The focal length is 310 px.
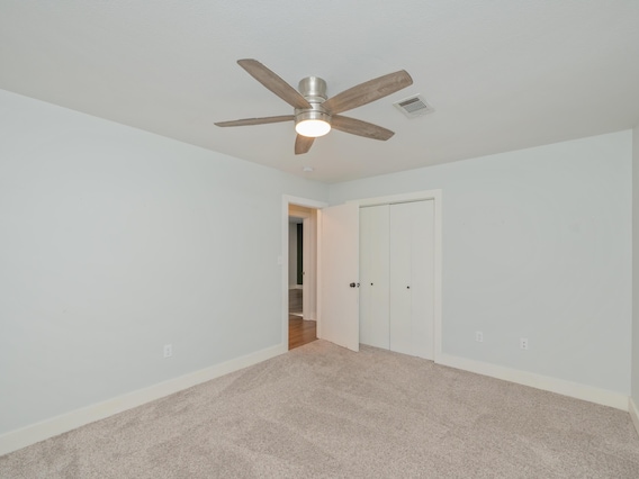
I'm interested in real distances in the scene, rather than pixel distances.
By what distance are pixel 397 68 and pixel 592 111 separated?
169cm

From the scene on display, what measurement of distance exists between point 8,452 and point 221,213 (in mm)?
2356

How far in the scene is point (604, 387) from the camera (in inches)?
107

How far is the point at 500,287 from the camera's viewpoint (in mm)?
3292

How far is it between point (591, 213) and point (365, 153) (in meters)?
2.15

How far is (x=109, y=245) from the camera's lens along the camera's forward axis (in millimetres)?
2555

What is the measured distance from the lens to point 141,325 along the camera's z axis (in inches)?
108

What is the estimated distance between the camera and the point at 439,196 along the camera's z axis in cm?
372

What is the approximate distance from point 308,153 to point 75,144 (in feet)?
6.49

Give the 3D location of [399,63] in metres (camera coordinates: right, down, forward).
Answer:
(0.44, -0.96, 1.69)

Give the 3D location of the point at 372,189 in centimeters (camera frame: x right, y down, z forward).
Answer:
(75, -70, 433)

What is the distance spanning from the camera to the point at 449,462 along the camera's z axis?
197 cm

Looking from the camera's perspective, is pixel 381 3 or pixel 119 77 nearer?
pixel 381 3

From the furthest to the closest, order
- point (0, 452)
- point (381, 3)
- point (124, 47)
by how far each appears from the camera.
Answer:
1. point (0, 452)
2. point (124, 47)
3. point (381, 3)

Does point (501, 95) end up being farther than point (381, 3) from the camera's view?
Yes

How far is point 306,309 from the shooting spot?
5.94m

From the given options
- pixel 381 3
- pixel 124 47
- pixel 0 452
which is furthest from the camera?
pixel 0 452

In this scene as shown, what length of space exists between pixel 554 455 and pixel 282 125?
3.05 meters

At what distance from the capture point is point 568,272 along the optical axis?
2.91m

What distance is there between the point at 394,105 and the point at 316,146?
3.45 feet

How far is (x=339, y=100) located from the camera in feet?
5.38

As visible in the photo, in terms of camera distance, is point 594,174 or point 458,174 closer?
point 594,174

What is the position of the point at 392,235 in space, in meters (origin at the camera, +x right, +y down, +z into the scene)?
(0.99, -0.05, 4.22)
